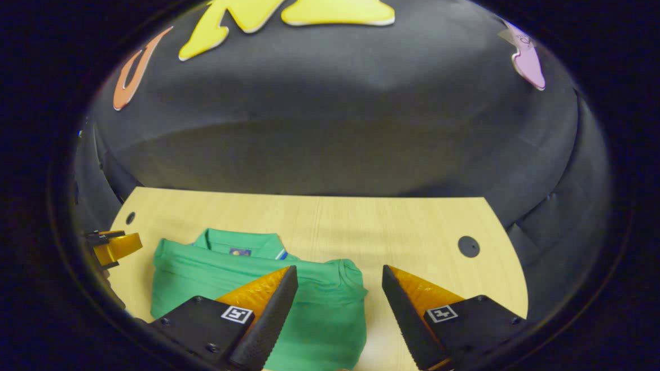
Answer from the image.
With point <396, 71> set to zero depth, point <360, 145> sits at 0.092m.
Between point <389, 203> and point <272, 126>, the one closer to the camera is point <272, 126>.
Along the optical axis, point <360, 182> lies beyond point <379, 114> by 0.104m.
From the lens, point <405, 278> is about 0.108m away.
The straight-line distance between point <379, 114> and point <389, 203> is 0.202m.
